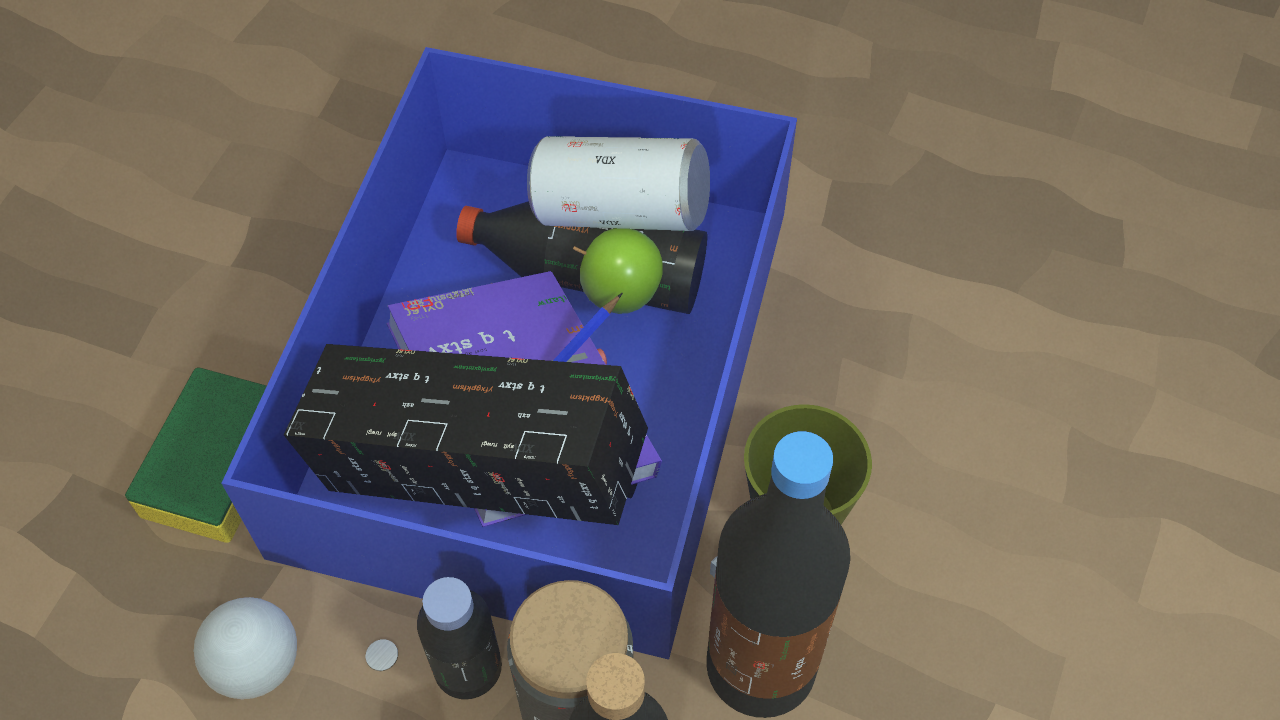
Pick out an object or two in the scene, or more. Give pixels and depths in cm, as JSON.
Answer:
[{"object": "jar", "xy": [562, 645], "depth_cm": 83.3}, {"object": "coin", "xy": [381, 655], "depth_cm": 96.5}]

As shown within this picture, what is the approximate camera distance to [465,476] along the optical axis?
2.895 feet

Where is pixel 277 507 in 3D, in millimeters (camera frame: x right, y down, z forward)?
(-237, 96, 914)

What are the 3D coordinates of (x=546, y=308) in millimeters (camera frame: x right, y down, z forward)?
(-70, -39, 1046)

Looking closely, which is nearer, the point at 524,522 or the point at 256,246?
the point at 524,522

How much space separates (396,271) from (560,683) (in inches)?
17.22

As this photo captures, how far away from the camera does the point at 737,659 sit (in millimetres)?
869

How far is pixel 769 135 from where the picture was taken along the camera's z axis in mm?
1086

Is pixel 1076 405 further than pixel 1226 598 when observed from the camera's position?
Yes

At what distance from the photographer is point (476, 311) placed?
1.031 meters

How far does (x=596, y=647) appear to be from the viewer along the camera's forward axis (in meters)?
0.833

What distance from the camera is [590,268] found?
101.6cm

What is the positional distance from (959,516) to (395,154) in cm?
50.7

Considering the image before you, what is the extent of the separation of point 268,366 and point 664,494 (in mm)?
329

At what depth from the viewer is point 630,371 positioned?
3.561 ft

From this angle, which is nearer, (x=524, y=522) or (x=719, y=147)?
(x=524, y=522)

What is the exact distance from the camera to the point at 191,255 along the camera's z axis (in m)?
1.150

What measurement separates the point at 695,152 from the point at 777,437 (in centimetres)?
21.0
